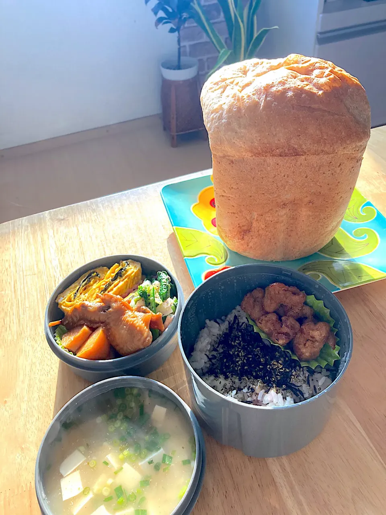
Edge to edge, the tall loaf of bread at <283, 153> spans 12.2 centimetres.
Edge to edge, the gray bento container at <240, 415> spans 11.5 centimetres.
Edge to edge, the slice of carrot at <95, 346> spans 2.4 centimetres.
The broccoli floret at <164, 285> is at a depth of 50.5 centimetres.
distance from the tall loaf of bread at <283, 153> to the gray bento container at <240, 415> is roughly 20.7 centimetres
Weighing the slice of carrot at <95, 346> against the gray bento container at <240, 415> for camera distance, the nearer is the gray bento container.
